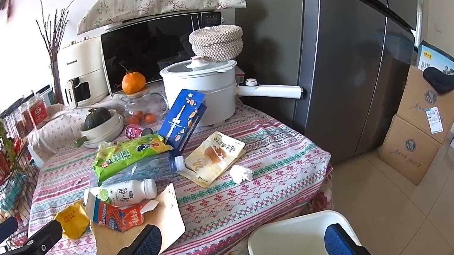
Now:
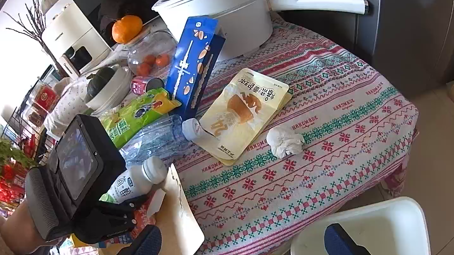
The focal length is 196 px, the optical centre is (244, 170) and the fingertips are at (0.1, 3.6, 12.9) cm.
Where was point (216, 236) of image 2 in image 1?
[195, 228]
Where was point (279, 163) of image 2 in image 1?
[237, 187]
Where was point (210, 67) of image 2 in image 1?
[195, 125]
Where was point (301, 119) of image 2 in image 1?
[251, 164]
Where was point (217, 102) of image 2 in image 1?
[197, 150]
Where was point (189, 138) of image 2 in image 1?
[178, 169]
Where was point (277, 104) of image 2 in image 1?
[237, 154]
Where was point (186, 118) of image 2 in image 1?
[177, 155]
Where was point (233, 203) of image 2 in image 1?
[207, 208]
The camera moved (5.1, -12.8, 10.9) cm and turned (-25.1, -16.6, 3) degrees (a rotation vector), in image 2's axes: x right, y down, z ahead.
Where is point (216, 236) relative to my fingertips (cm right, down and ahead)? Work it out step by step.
Same point in image 1: (195, 228)
Lens distortion: small
Corrected for the turn = (195, 228) rotated by (25.1, 16.6, -3) degrees = (255, 140)
Disparity in y = 140 - 236 = -96 px
Pixels from centre = 140 - 170 = -30 px
Depth = (focal length * move down - pixels from centre * move ahead) / disparity = (196 * (-12.8) - (-30) * 10.9) / (-96) = (-2508.8 - (-327)) / (-96) = -2181.8 / (-96) = 22.7 cm
Right of the camera ≈ -3.4 cm
Down from the camera ≈ 8.1 cm
Offset = (right, down, depth) - fingertips = (-3.4, 8.1, 22.7) - (0.1, 3.6, 12.9) = (-3.5, 4.5, 9.8) cm
Between the fingers? no
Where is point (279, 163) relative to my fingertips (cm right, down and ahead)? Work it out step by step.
Same point in image 1: (237, 187)
Lens distortion: small
Corrected for the turn = (237, 187) rotated by (25.1, 16.6, -3) degrees = (296, 95)
Disparity in y = 95 - 163 = -68 px
Pixels from centre = 95 - 170 = -75 px
Depth = (focal length * move down - pixels from centre * move ahead) / disparity = (196 * (-12.8) - (-75) * 10.9) / (-68) = (-2508.8 - (-817.5)) / (-68) = -1691.3 / (-68) = 24.9 cm
Right of the camera = (x - centre x) * depth / focal length = (279 - 244) * 24.9 / 196 = 4.4 cm
Down from the camera = (y - centre y) * depth / focal length = (163 - 170) * 24.9 / 196 = -0.9 cm
Offset = (right, down, depth) - fingertips = (4.4, -0.9, 24.9) - (0.1, 3.6, 12.9) = (4.3, -4.5, 12.0) cm
Between the fingers? no
